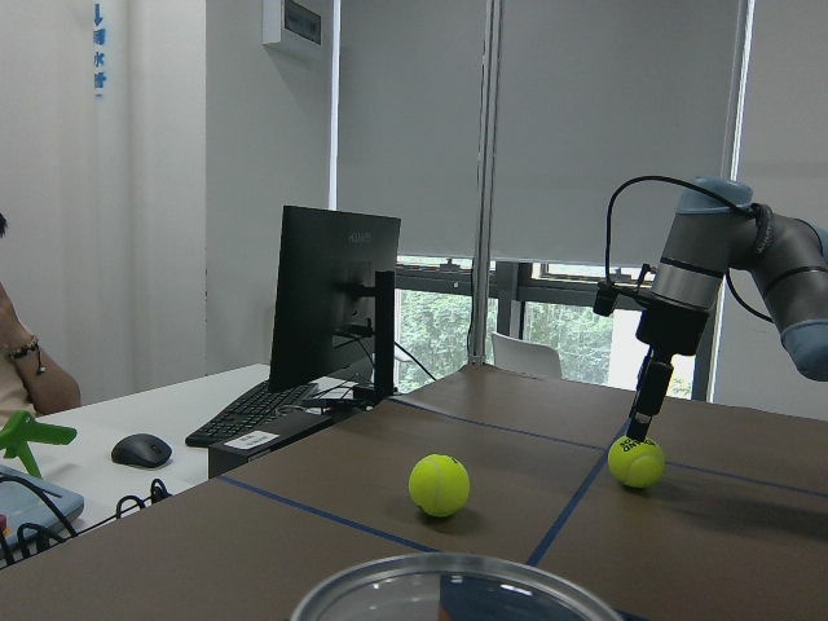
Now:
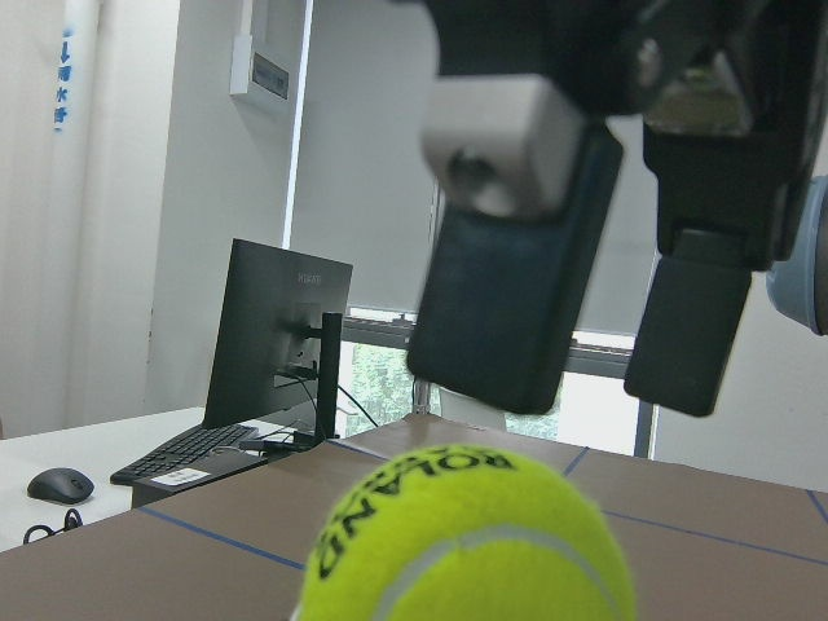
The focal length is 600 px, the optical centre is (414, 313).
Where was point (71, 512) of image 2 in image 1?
[156, 482]
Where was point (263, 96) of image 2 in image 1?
[296, 43]
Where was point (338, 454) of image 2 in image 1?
[400, 412]
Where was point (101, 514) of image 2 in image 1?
[182, 479]
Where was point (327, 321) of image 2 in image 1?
[380, 280]
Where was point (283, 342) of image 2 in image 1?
[339, 302]
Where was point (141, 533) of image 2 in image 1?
[224, 502]
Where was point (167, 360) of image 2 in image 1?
[224, 318]
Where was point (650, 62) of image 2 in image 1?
moved
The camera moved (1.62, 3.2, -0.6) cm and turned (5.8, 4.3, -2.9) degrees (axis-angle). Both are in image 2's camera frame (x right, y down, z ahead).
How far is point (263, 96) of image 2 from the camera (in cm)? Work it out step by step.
In image 1: (296, 43)
Lens distortion: small
With the camera's turn undone = (296, 43) rotated by (-5.8, -4.3, 2.9) degrees = (266, 103)
Shift in y = 103 - 96 = 7 px, too small to triangulate
Depth ≈ 261.4 cm
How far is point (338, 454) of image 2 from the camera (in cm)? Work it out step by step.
In image 1: (400, 412)
Lens distortion: small
With the camera's turn undone = (400, 412) rotated by (-5.8, -4.3, 2.9) degrees = (347, 474)
Shift in y = 474 - 454 = 20 px
Pixels from centre = 474 - 313 = 161 px
Depth = (focal length · move down - pixels from centre · move ahead) / shift = (600 · 3.2 - 161 · (-0.6)) / 20 = (1920 - (-96.6)) / 20 = 2016.6 / 20 = 100.8 cm
